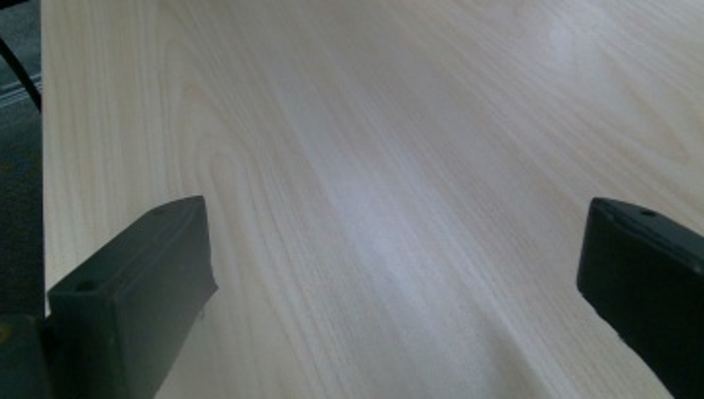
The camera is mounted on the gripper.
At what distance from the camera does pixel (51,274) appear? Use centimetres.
Its depth is about 15.4 cm.
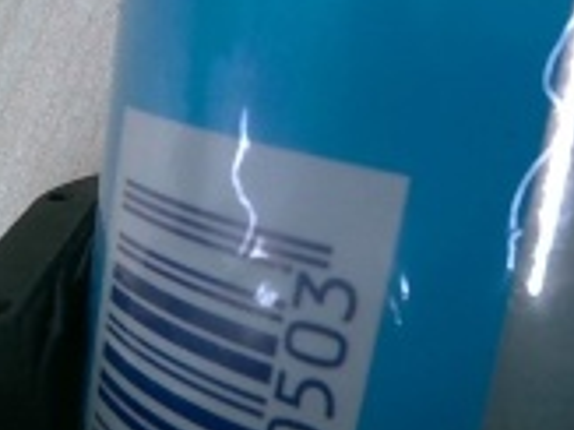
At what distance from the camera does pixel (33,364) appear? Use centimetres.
Its depth is about 7.0 cm.
